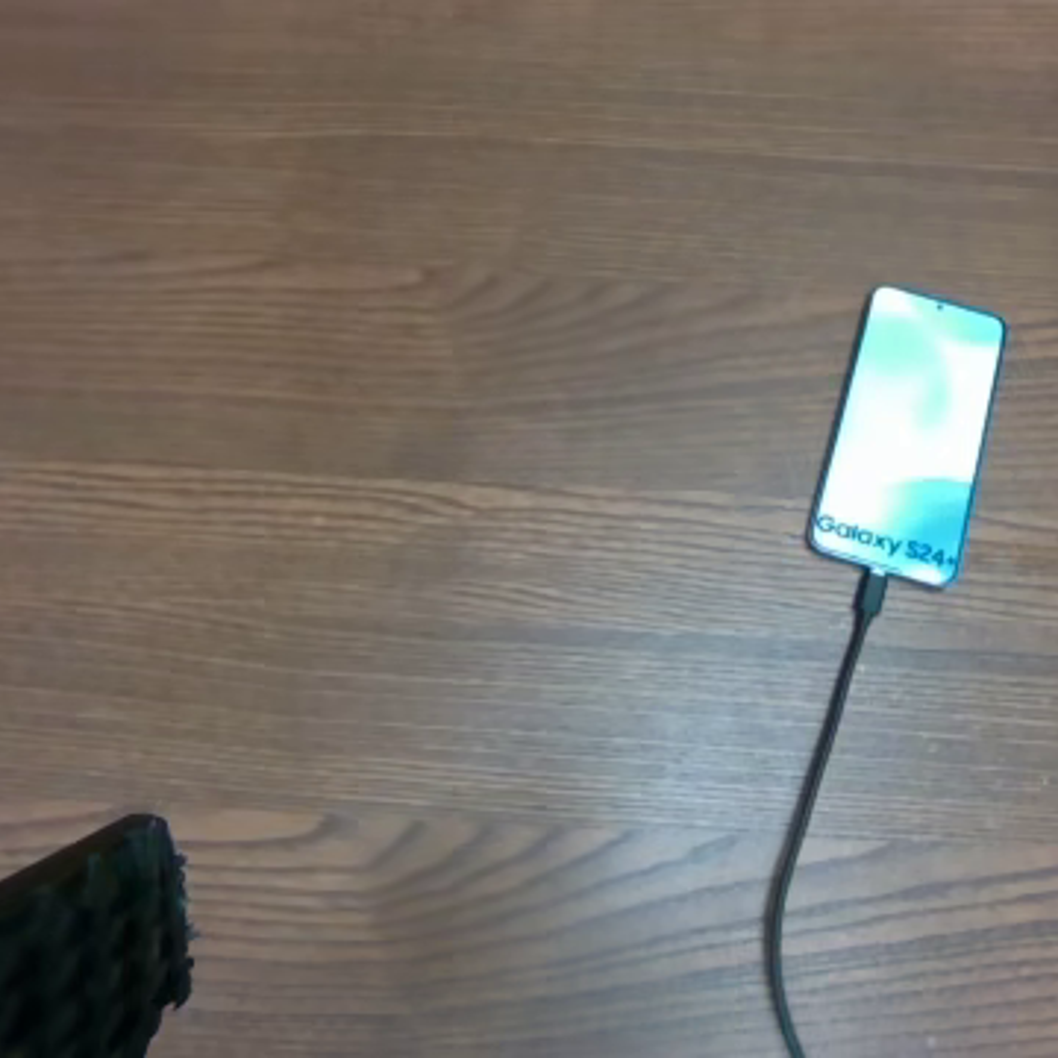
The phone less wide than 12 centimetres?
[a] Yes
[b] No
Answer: a
